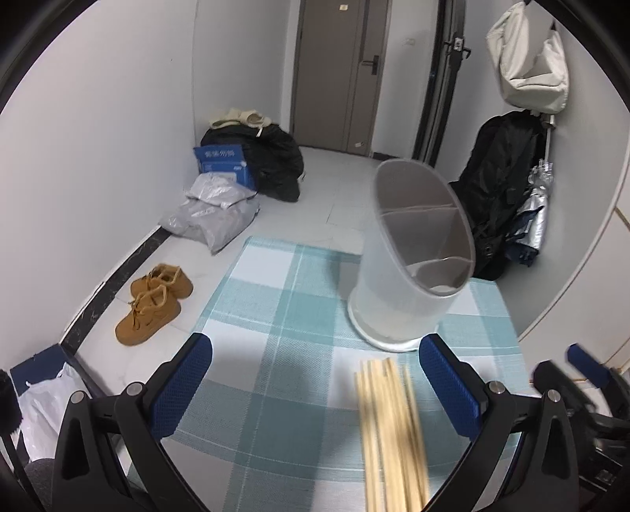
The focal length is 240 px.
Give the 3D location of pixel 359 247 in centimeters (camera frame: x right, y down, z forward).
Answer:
(20.6, -9.8, 110.7)

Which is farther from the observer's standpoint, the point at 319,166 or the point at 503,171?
the point at 319,166

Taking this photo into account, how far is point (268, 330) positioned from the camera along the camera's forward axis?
0.864ft

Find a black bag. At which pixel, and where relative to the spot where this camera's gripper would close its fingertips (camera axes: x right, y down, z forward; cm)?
[272,161], offset (-21.8, -59.0, 102.5)

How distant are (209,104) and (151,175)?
560mm

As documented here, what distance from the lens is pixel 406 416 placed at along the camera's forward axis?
0.196m

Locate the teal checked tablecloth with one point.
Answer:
[276,315]

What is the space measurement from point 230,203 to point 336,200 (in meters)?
0.668

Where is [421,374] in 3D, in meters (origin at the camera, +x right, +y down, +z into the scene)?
(0.119, 0.118, 0.235)

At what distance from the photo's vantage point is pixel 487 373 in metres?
0.229

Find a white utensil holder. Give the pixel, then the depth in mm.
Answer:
(410,267), 198 mm

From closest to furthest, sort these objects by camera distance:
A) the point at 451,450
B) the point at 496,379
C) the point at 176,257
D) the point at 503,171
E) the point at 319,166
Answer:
the point at 451,450
the point at 496,379
the point at 503,171
the point at 176,257
the point at 319,166

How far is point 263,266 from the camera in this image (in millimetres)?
338

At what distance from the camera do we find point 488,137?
0.401m

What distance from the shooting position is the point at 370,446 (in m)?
0.173

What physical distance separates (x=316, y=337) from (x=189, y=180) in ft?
3.951

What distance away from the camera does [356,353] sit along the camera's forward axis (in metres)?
0.252

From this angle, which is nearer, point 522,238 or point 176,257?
point 522,238

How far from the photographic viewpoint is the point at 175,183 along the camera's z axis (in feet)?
3.285

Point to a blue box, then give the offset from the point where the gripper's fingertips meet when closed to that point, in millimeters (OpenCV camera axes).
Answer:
(225, 163), offset (-462, -579, 980)

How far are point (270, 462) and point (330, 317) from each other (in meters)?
0.178
